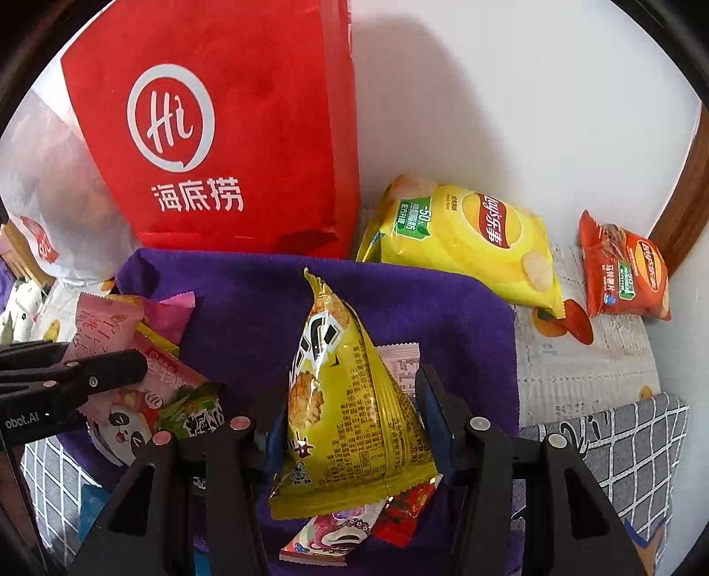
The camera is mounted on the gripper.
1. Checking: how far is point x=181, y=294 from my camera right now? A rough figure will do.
approximately 20 centimeters
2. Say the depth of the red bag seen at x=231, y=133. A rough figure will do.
approximately 12 centimeters
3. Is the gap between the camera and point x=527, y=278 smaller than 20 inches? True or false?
true
